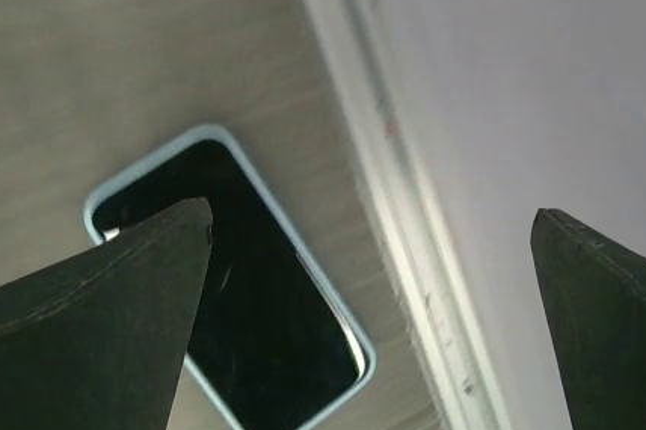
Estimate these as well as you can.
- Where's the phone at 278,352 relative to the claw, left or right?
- Left
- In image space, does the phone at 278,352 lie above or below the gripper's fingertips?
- Below
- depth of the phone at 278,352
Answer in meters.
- 0.293 meters
